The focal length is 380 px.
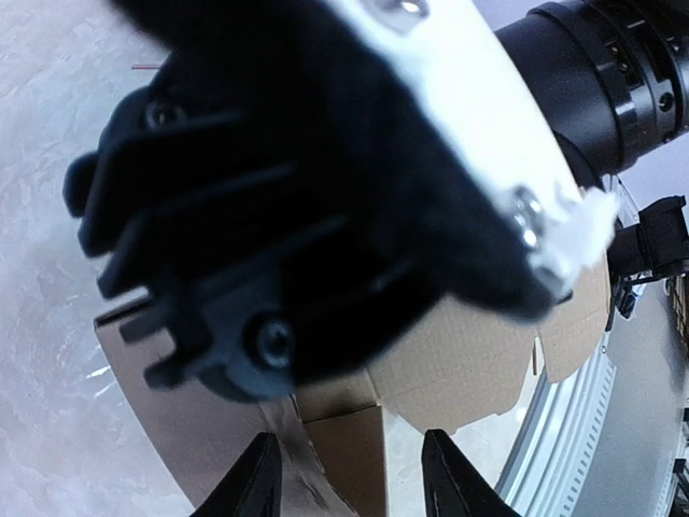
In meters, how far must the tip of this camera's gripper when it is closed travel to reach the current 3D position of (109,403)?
0.16

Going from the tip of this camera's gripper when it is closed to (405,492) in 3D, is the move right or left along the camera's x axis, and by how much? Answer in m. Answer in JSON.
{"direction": "right", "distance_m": 0.041}

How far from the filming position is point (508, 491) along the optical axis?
0.899ft

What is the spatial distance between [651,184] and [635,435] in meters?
0.42

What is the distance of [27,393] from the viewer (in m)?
0.15

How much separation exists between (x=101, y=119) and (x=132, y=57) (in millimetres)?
59

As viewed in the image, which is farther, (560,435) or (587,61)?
(560,435)

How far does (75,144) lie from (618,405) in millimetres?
616

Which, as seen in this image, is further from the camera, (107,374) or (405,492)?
(405,492)

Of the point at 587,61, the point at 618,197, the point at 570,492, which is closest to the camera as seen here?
the point at 587,61

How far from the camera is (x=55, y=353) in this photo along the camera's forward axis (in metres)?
0.16

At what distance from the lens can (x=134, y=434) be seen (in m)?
0.17

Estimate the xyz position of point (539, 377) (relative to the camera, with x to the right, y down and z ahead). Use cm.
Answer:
(18.7, 11.4, 32.2)

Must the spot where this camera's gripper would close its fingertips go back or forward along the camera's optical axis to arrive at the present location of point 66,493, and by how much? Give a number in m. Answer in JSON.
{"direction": "forward", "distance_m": 0.050}

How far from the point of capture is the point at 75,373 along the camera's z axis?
0.550 ft

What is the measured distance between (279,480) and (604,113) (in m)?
0.13

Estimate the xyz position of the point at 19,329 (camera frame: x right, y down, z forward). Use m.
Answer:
(-0.184, 0.039, 0.157)

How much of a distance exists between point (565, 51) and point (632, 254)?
41.4 cm

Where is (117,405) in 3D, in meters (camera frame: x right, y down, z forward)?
(-0.126, 0.081, 0.174)

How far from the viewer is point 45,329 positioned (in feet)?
0.54

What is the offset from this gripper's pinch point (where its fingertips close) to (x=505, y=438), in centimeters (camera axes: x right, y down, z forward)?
(13.8, 10.6, 19.2)

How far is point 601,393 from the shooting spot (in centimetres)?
36.3

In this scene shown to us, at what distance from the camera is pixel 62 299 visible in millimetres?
174

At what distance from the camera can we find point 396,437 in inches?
9.59

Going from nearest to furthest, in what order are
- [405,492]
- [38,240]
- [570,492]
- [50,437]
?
[50,437] → [38,240] → [405,492] → [570,492]

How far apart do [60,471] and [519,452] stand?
35.2 cm
